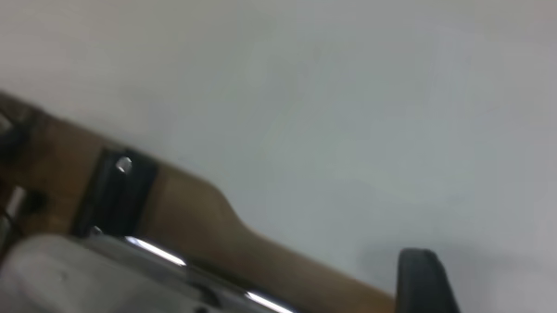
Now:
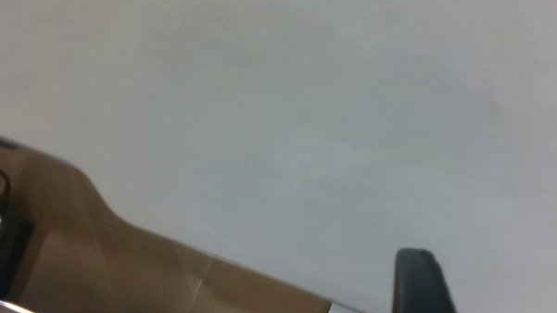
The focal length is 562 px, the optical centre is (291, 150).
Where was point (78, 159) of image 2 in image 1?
[212, 181]
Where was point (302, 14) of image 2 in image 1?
[407, 49]
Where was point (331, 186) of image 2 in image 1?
[425, 214]
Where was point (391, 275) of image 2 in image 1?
[476, 297]
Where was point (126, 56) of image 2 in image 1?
[250, 90]
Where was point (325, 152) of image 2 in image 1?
[422, 182]
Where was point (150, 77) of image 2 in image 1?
[270, 109]
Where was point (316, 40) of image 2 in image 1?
[418, 75]
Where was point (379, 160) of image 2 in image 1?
[472, 192]
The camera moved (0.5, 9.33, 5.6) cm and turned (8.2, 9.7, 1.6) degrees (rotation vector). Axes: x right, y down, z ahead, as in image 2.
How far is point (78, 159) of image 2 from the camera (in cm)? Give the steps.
In image 1: (212, 181)
Lens distortion: small
Corrected for the turn = (212, 181) rotated by (-8.2, -9.7, -1.6) degrees = (111, 270)
Parallax in y = 270 − 159 = 111 px
Pixels from centre = 270 − 150 = 120 px
Depth = (focal length × move down − pixels from centre × move ahead) / parallax = (562 × 9.33 − 120 × 5.6) / 111 = (5243.46 − 672) / 111 = 4571.46 / 111 = 41.2 cm
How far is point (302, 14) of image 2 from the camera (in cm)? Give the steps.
In image 1: (407, 49)
Lens distortion: small
Corrected for the turn = (407, 49) rotated by (-8.2, -9.7, -1.6) degrees = (307, 130)
Parallax in y = 130 − 14 = 116 px
Pixels from centre = 130 − 150 = -20 px
Depth = (focal length × move down − pixels from centre × move ahead) / parallax = (562 × 9.33 − (-20) × 5.6) / 116 = (5243.46 − (-112)) / 116 = 5355.46 / 116 = 46.2 cm
